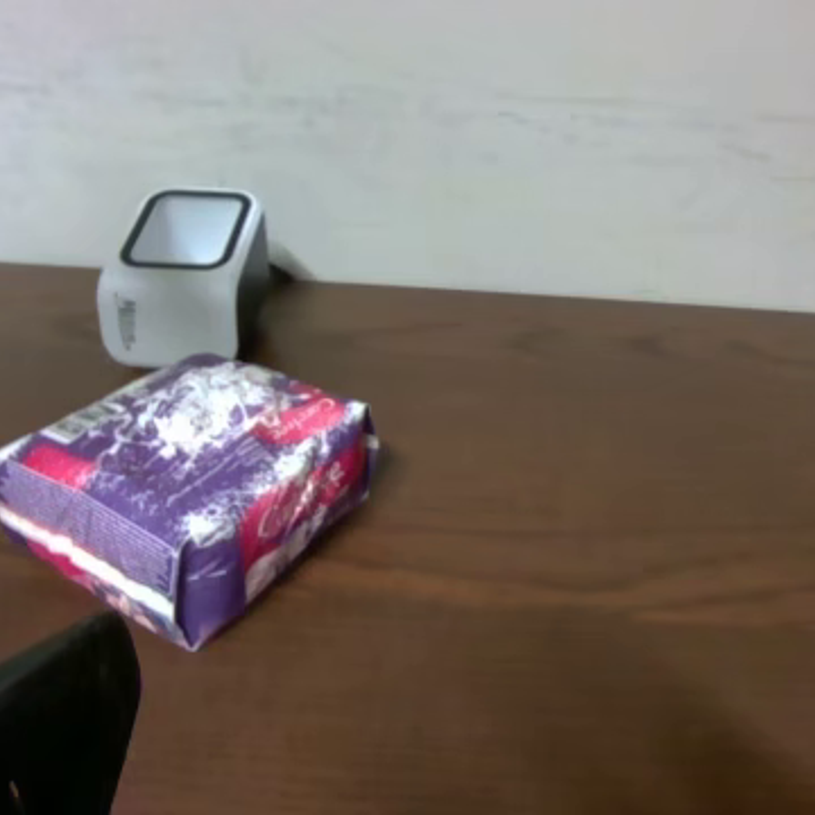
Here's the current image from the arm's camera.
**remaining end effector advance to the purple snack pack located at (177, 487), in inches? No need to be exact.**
About 7 in, forward only.

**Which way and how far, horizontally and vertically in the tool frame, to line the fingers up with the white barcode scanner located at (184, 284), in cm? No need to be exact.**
It's 19 cm to the left and 5 cm down in the gripper's frame.

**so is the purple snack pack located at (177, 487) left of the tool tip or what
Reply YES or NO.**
YES.

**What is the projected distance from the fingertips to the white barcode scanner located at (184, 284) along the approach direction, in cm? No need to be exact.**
Approx. 37 cm.

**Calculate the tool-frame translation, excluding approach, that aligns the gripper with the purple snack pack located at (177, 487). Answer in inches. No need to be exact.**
To center the purple snack pack located at (177, 487) on the tool axis, the gripper moves 5 in to the left and 3 in down.

